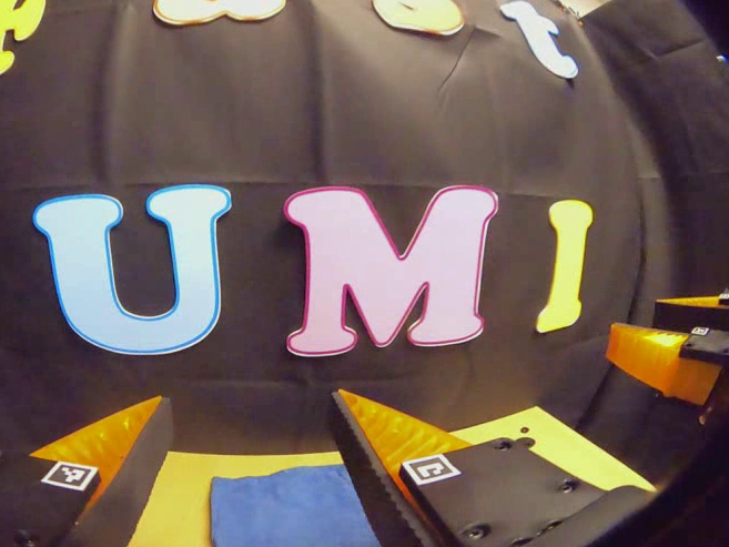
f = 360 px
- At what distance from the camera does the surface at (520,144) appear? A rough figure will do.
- It's roughly 22 in from the lens.
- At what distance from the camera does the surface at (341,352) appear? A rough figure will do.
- It's roughly 23 in from the lens.
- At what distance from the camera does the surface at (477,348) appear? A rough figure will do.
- It's roughly 25 in from the lens.
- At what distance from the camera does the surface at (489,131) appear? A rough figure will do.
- It's roughly 22 in from the lens.
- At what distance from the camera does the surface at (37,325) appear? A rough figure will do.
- It's roughly 17 in from the lens.
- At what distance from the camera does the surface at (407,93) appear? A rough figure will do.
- It's roughly 20 in from the lens.
